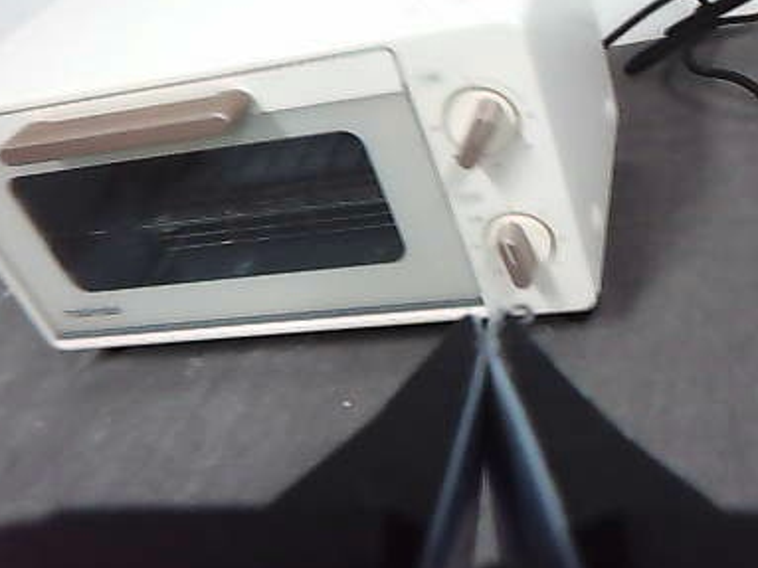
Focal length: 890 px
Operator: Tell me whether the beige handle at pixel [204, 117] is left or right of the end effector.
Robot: Left.
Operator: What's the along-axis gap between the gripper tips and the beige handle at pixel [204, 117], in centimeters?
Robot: Around 29.0 cm.
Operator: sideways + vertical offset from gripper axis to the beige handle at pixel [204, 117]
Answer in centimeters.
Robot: 13.6 cm left, 6.2 cm down.
